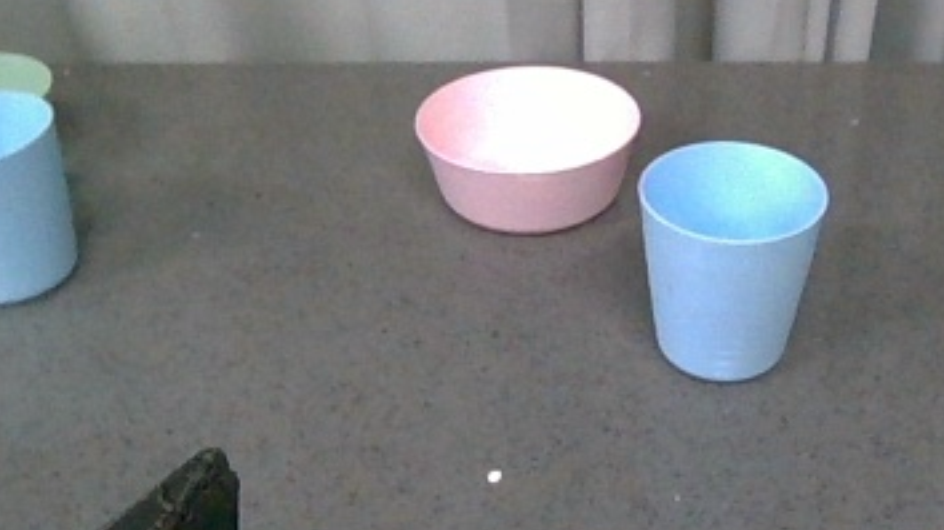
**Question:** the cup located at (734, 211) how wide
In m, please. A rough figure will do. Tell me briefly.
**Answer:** The cup located at (734, 211) measures 0.06 m across.

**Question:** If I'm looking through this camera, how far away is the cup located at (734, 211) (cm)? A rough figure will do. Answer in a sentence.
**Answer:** Relative to the camera, the cup located at (734, 211) sits at a depth of 48 cm.

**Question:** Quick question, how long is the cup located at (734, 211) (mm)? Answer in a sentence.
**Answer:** In the real world, the longest dimension of the cup located at (734, 211) is about 105 mm.

